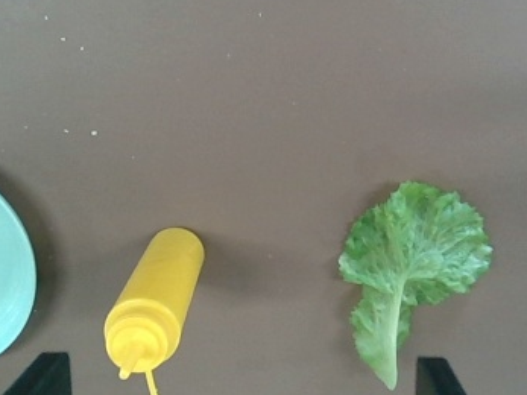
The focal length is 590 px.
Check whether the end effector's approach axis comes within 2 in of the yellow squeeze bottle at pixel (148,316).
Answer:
no
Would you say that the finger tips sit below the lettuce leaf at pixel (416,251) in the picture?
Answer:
yes
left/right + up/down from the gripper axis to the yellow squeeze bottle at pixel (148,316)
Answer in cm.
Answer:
7.2 to the left, then 5.9 down
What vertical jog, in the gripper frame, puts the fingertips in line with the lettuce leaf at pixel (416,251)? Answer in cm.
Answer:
5.4 down
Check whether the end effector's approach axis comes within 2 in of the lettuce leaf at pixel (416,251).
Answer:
no
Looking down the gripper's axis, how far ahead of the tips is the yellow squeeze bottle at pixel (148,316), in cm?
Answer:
18.6
